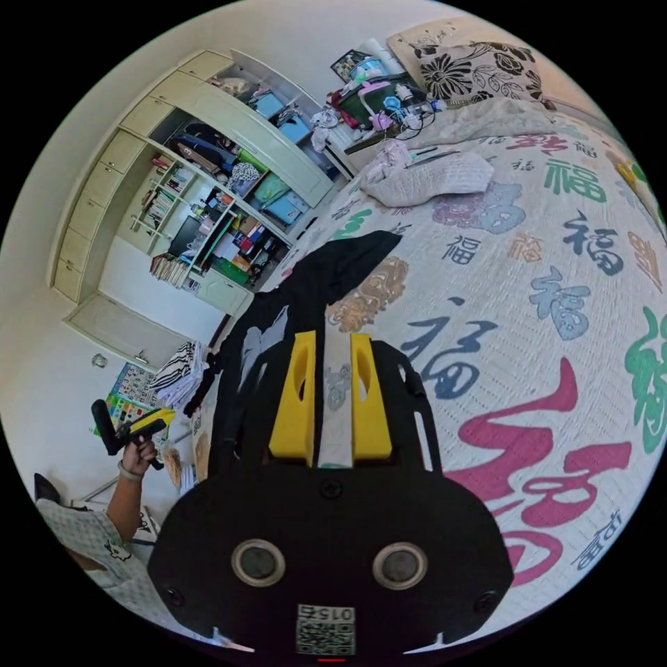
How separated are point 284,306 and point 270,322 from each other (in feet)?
0.194

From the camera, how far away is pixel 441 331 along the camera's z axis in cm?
19.9

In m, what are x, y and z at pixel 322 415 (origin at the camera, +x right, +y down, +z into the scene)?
(-0.013, 0.106, 0.261)

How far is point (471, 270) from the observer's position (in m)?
0.200

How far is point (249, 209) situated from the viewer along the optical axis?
5.102ft

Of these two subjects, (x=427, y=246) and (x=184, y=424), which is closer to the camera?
(x=427, y=246)

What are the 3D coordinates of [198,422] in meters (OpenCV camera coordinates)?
(-0.534, 0.331, 0.638)

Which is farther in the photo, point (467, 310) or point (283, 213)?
point (283, 213)

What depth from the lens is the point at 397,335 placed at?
23.5 cm

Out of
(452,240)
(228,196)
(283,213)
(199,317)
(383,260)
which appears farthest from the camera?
(199,317)

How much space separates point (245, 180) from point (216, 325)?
1963 millimetres

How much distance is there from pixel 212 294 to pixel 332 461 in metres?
2.196

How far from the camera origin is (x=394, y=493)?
0.140 feet

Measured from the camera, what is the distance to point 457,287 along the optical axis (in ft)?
0.675

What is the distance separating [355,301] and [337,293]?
5.7 centimetres

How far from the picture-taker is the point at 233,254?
1.937 m

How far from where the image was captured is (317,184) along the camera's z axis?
1.640 m

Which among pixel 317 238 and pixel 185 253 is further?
pixel 185 253

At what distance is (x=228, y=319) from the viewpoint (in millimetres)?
2626

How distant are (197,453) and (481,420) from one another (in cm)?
82.7

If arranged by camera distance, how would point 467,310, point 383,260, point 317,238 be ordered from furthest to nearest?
point 317,238 → point 383,260 → point 467,310

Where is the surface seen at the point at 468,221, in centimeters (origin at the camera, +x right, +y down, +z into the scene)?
(21.1, -18.0, 22.6)

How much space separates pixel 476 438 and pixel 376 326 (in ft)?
0.593
